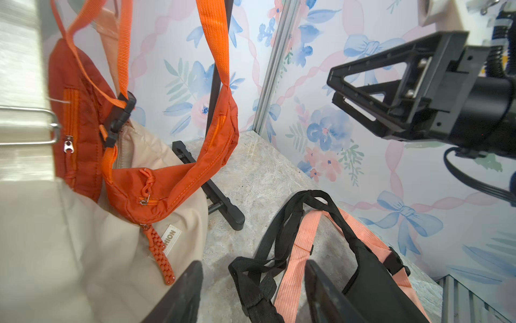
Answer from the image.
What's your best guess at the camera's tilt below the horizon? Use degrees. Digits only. 35
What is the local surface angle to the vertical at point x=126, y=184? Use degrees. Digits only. 25
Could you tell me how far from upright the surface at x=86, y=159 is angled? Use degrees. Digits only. 22
